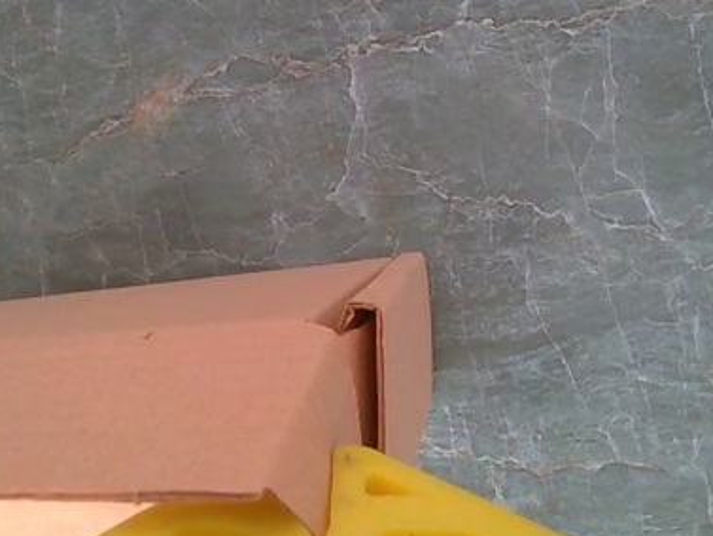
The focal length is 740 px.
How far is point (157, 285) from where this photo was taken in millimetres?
222

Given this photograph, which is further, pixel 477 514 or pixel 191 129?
pixel 191 129

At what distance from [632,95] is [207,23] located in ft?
0.406

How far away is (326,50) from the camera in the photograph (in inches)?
8.30

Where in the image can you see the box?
(25, 393)

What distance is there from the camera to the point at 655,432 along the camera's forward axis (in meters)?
0.201

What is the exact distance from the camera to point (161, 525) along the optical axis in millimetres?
72

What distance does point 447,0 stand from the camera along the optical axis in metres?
0.205

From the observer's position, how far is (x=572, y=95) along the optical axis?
200 mm

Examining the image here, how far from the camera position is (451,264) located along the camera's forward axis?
0.208 m

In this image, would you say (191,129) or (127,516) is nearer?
(127,516)

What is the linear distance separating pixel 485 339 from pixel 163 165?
10.7 centimetres

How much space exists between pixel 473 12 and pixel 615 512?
14.1 cm

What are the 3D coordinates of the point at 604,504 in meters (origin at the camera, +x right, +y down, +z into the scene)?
(0.066, 0.062, 0.204)

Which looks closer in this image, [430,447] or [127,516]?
[127,516]

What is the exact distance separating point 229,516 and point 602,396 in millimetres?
150

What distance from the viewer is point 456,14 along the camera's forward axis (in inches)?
8.04

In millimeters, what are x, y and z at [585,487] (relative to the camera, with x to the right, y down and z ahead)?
(61, 58, 204)
